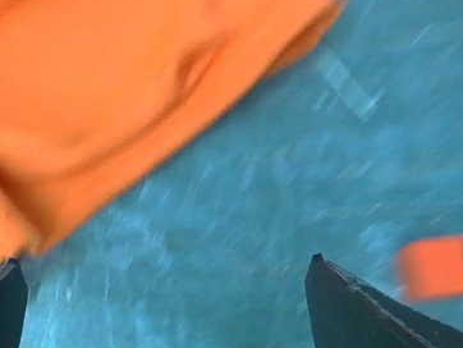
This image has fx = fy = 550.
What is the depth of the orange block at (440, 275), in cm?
24.2
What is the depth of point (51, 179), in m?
0.29
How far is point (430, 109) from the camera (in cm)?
29.1
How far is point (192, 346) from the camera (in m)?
0.27
